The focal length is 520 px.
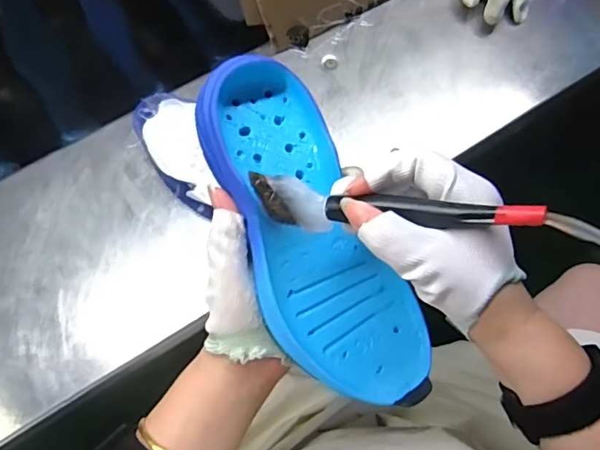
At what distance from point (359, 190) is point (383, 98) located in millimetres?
310

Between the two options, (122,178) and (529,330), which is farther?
(122,178)

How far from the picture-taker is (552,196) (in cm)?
73.5

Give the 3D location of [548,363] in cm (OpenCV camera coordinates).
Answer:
(13.4, 7.5, 26.1)

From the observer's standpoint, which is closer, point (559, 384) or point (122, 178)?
point (559, 384)

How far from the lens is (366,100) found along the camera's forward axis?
1.847 feet

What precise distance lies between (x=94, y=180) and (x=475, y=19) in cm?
45.4

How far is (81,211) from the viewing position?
56.5 centimetres

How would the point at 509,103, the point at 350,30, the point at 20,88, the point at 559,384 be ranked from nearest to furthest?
the point at 559,384 → the point at 509,103 → the point at 350,30 → the point at 20,88

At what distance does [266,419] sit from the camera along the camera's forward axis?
1.819ft

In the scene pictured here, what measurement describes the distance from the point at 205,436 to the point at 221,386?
0.031m

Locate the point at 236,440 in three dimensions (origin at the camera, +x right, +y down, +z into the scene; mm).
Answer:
(-37, 138, 348)

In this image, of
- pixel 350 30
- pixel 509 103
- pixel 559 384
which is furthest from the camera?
pixel 350 30

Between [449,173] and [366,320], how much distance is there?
122 millimetres

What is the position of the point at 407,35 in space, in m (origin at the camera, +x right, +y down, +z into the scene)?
(0.127, -0.222, 0.584)

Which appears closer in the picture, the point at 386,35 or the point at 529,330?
the point at 529,330

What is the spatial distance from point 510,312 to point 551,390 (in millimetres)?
47

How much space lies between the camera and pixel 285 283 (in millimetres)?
334

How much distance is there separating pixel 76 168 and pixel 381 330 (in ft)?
1.275

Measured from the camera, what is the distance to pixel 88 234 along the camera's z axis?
0.556 meters

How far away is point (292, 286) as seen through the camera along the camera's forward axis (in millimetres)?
336

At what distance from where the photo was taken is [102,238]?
552 mm

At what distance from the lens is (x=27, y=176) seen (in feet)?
1.908
